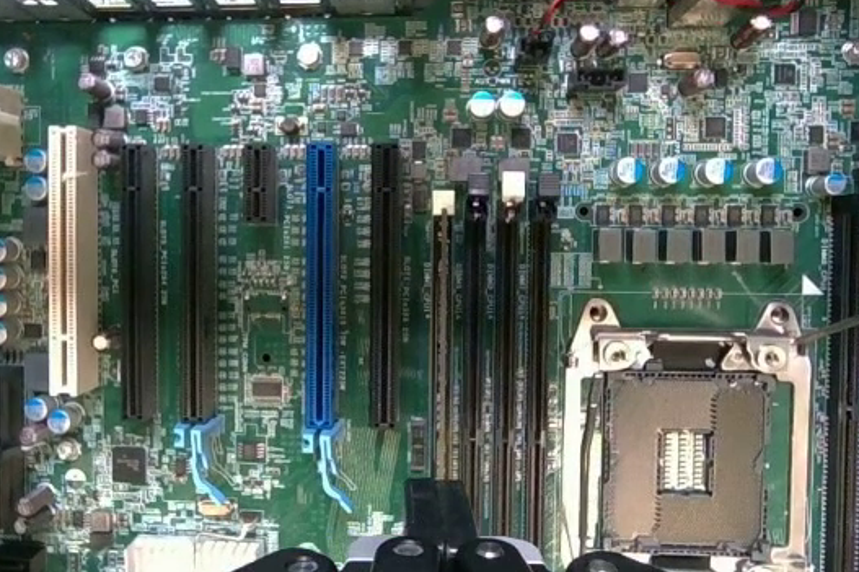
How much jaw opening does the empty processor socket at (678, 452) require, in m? That'd be about 0.048 metres.
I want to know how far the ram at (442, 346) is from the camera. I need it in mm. About 207 millimetres from the camera.
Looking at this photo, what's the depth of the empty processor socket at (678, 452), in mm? About 204 millimetres.
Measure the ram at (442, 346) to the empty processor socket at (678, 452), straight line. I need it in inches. 3.3 inches
